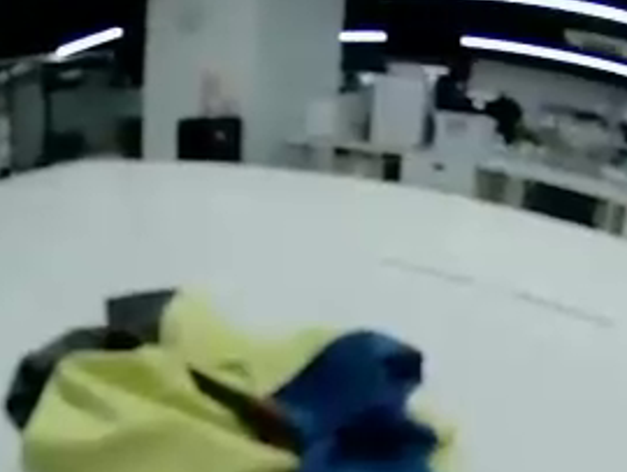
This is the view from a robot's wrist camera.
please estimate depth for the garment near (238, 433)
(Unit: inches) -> 9.2 in
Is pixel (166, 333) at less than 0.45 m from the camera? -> Yes
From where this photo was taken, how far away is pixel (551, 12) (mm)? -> 5056 mm
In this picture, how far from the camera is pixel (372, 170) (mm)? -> 3452 mm
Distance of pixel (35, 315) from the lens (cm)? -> 42.6 cm
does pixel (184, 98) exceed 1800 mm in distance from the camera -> Yes
